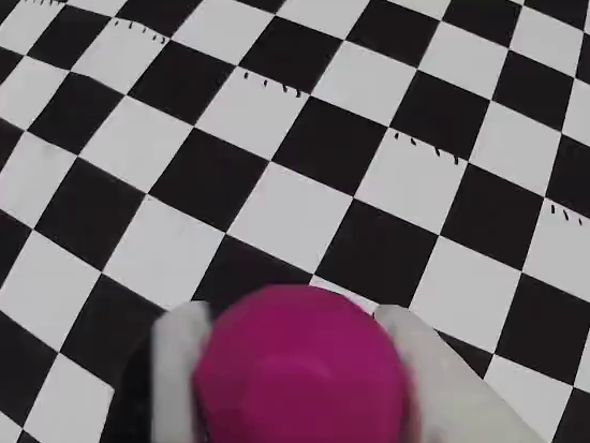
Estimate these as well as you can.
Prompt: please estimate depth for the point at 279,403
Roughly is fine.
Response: 8 centimetres

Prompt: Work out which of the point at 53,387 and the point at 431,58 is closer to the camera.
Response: the point at 53,387

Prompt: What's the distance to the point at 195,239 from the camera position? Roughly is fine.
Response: 12 centimetres

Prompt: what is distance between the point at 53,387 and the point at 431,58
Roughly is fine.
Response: 12 centimetres

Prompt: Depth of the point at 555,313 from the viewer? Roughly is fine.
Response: 11 centimetres

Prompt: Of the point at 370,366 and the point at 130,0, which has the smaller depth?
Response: the point at 370,366

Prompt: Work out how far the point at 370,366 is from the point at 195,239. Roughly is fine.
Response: 5 centimetres

